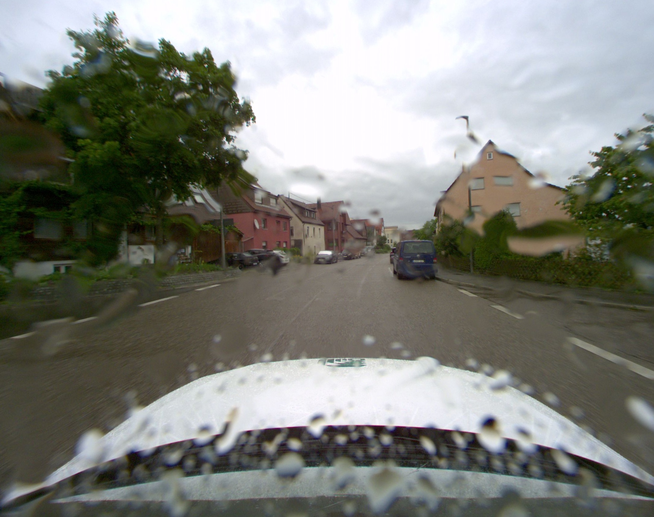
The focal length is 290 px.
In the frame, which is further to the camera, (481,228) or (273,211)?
(273,211)

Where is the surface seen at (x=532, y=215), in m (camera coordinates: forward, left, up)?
(24.83, -18.01, 3.74)

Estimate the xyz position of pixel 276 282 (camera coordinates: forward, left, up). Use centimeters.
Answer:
(1372, 231, -111)

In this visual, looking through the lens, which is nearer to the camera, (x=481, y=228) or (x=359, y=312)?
(x=359, y=312)

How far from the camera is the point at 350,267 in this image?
2540 centimetres

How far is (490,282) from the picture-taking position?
1148cm

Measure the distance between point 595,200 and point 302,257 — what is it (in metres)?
25.7

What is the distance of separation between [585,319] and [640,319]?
1.15 m

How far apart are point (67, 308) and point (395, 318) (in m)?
10.0

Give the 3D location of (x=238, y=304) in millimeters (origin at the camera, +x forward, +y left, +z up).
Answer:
(8447, 2499, -1285)

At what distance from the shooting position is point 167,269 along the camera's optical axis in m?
12.9

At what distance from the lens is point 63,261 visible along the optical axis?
1427 centimetres

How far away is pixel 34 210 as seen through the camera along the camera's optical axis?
42.0 ft

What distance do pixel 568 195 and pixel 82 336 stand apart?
2110cm

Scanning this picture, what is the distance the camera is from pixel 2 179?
12286 millimetres

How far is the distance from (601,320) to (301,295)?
7.70 meters

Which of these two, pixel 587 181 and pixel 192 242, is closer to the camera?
pixel 587 181

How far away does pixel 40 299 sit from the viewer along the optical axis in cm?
904

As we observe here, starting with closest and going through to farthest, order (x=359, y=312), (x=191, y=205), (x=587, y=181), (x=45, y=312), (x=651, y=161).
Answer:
(x=359, y=312), (x=45, y=312), (x=651, y=161), (x=587, y=181), (x=191, y=205)

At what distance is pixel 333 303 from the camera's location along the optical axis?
829 cm

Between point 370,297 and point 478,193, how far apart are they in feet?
72.7

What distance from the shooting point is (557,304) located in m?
7.65

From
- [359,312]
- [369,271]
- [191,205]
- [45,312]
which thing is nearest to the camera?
[359,312]
